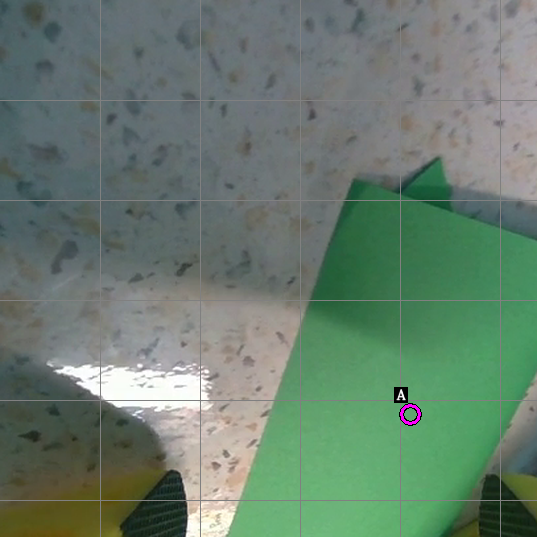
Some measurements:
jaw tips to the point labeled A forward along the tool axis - 1.6 in.
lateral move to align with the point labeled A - 0.8 in to the right.
